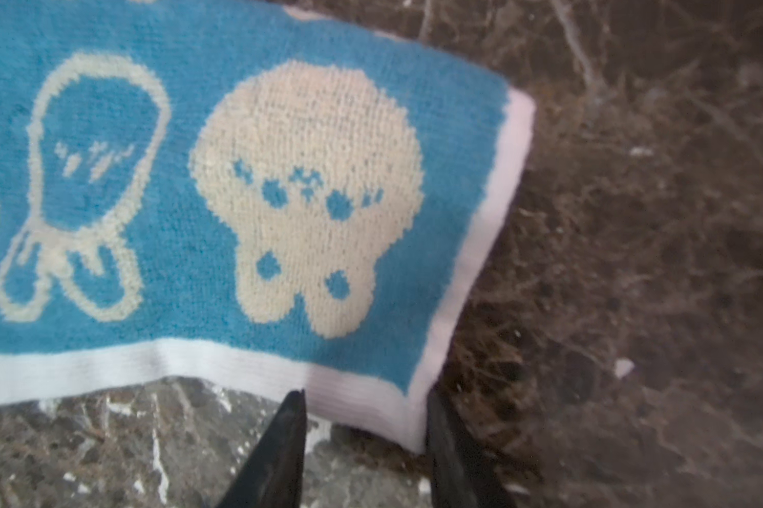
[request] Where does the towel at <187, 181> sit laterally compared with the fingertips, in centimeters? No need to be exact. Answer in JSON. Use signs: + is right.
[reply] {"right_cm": -4}
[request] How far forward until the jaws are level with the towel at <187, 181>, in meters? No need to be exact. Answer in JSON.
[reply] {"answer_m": 0.02}
